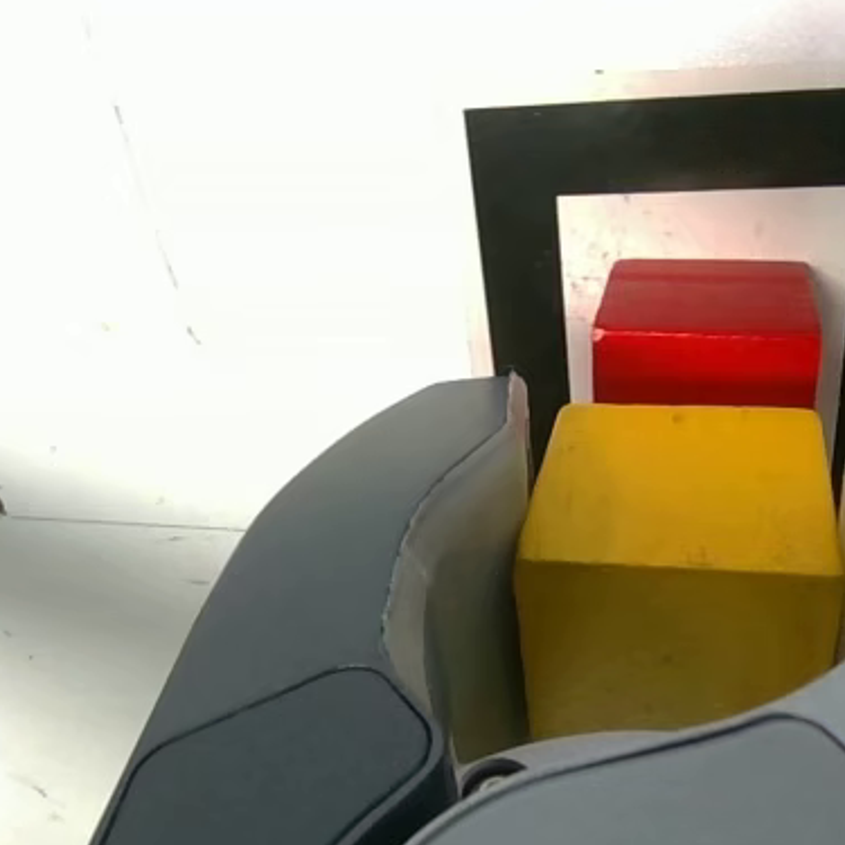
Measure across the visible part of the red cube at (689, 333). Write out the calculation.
Real size ≈ 3.9 cm
Endpoints: (593, 333), (821, 333)
Apparent size = 821 - 593 = 228 px
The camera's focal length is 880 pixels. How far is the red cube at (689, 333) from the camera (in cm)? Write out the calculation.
Distance = focal length · real size / apparent size = 880 · 3.9 / 228 = 15.1 cm
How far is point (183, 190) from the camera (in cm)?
20.0
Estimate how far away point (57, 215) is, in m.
0.21
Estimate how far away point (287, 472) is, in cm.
23.9
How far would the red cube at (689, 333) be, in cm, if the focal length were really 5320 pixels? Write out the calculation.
Distance = focal length · real size / apparent size = 5320 · 3.9 / 228 = 91.0 cm
